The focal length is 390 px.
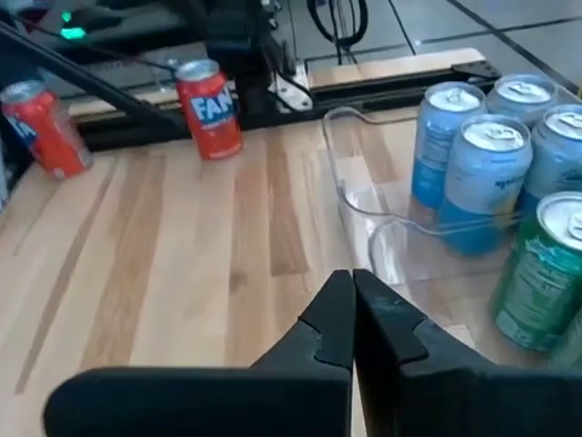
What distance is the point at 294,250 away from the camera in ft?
1.400

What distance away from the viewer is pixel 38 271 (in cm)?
45.5

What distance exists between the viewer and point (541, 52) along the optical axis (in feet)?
8.565

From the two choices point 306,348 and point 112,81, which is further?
point 112,81

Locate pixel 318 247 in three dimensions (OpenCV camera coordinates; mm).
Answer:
(30, 31, 425)

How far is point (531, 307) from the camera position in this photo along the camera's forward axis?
0.886 feet

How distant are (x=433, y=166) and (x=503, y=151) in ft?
0.304

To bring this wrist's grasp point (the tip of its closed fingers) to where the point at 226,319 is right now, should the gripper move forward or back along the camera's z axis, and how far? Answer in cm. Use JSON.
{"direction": "forward", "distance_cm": 26.6}

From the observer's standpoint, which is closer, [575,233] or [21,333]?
[575,233]

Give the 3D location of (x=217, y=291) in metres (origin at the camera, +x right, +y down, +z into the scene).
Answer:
(-0.073, 0.074, 0.400)

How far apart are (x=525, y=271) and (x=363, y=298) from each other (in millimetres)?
229

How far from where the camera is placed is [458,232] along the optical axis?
369 millimetres

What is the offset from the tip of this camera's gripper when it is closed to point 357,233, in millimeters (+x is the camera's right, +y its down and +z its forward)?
(57, -3, 323)

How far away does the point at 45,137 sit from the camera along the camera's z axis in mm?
539

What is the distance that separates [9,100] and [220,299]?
38.9 centimetres

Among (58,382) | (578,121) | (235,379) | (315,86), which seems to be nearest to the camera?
(235,379)

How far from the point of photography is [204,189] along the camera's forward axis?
1.720 feet

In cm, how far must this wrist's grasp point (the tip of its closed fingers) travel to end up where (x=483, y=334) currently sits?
27.6

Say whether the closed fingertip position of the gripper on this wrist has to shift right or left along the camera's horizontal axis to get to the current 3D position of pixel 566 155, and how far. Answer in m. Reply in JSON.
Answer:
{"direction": "right", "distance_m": 0.208}

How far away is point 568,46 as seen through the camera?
2633 millimetres

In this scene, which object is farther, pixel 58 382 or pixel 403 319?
pixel 58 382

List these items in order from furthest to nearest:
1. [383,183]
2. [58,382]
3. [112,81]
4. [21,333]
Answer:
[112,81]
[383,183]
[21,333]
[58,382]

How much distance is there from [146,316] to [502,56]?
9.850ft

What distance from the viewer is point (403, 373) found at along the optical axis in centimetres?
5.8

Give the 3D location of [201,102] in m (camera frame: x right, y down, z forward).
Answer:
(-0.111, -0.145, 0.501)

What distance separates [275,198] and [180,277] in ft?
0.492

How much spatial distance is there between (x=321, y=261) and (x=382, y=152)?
206mm
